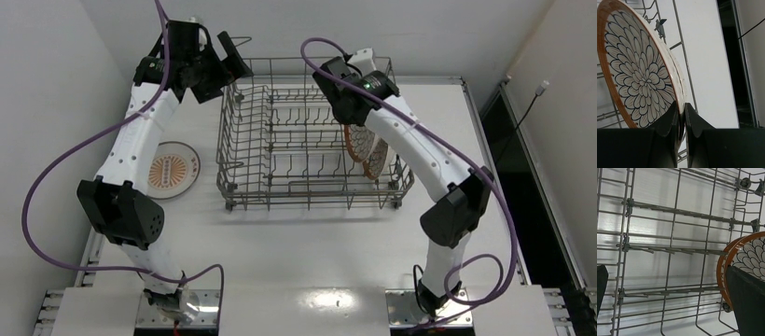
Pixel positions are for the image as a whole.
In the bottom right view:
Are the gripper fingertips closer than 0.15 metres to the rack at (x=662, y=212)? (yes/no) No
